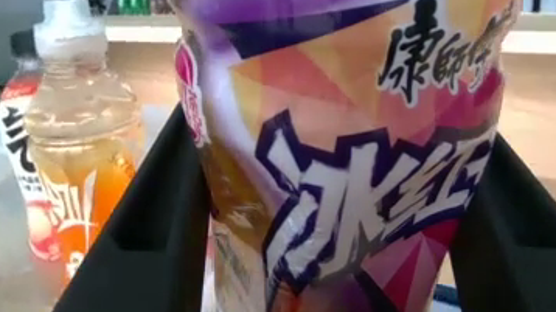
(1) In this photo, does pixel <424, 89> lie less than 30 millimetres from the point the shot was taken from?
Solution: No
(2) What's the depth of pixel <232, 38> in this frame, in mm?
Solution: 69
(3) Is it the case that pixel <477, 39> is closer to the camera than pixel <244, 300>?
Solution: Yes
